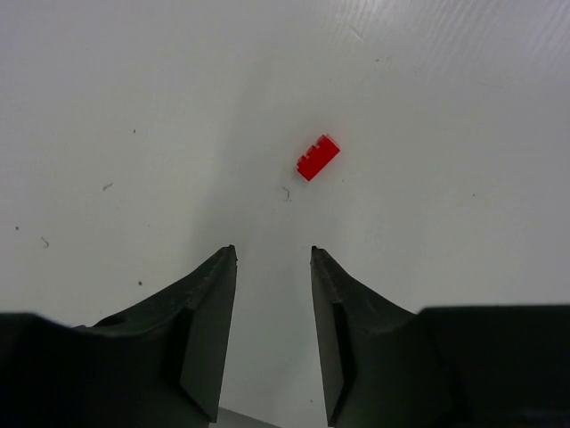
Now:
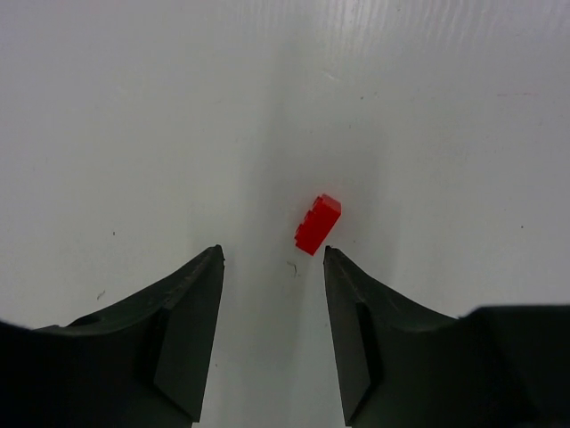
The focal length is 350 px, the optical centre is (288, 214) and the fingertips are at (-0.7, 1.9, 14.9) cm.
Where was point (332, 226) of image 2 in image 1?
[331, 158]
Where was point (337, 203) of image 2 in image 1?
[337, 143]
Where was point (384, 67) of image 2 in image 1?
[401, 38]
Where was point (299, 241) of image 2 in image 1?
[300, 167]
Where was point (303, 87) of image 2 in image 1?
[332, 39]
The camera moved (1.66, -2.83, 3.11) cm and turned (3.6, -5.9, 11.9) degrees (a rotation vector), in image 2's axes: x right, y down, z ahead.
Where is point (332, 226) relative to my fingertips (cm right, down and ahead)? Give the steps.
In image 1: (331, 158)
Lens distortion: small
Corrected for the turn = (331, 158) rotated by (-3.6, 5.9, -11.9) degrees = (357, 168)
Shift in y = 168 - 226 = -58 px
Pixels from centre = 168 - 214 = -46 px
Depth = (focal length × move down - pixels from centre × move ahead) / shift = (350 × (-2.83) - (-46) × 3.11) / (-58) = (-990.5 - (-143.06)) / (-58) = -847.44 / (-58) = 14.6 cm
Right of the camera = (x - centre x) × depth / focal length = (332 - 288) × 14.6 / 350 = 1.8 cm
Down from the camera = (y - centre y) × depth / focal length = (226 - 214) × 14.6 / 350 = 0.5 cm
Offset = (right, down, depth) - fingertips = (1.8, 0.5, 14.6) - (-0.7, 1.9, 14.9) = (2.5, -1.4, -0.3) cm
Would closing now pinch that exact spot? maybe
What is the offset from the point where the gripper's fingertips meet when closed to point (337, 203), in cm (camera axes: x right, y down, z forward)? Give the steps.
In image 1: (337, 143)
Lens distortion: small
Corrected for the turn = (337, 143) rotated by (-3.6, 5.9, -11.9) degrees = (360, 152)
Shift in y = 152 - 203 = -51 px
Pixels from centre = 152 - 214 = -62 px
Depth = (focal length × move down - pixels from centre × move ahead) / shift = (350 × (-2.83) - (-62) × 3.11) / (-51) = (-990.5 - (-192.82)) / (-51) = -797.68 / (-51) = 15.6 cm
Right of the camera = (x - centre x) × depth / focal length = (337 - 288) × 15.6 / 350 = 2.2 cm
Down from the camera = (y - centre y) × depth / focal length = (203 - 214) × 15.6 / 350 = -0.5 cm
Offset = (right, down, depth) - fingertips = (2.2, -0.5, 15.6) - (-0.7, 1.9, 14.9) = (2.9, -2.4, 0.7) cm
Would closing now pinch that exact spot? no
